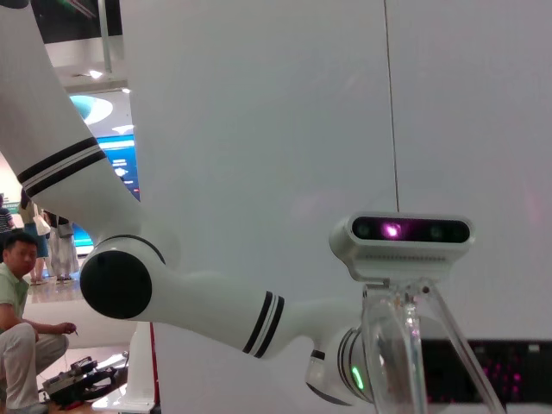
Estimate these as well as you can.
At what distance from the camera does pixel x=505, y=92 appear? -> About 75 cm.
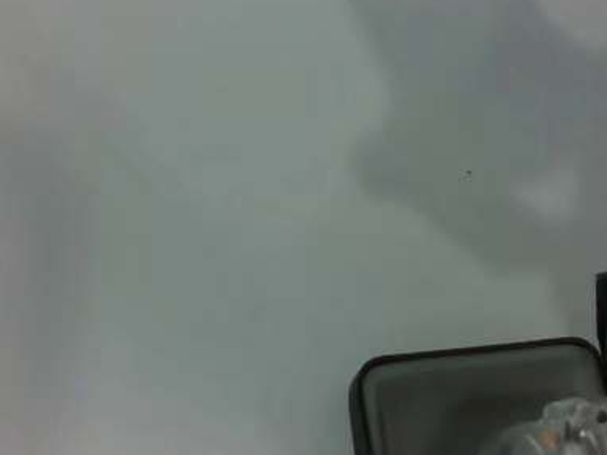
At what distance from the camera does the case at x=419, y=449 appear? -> About 24 cm.
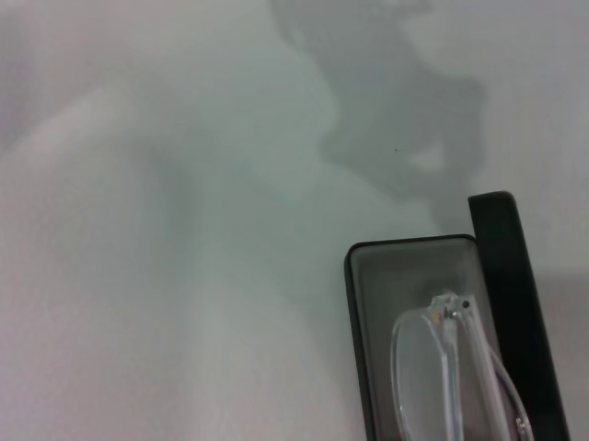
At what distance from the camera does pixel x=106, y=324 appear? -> About 26 cm.
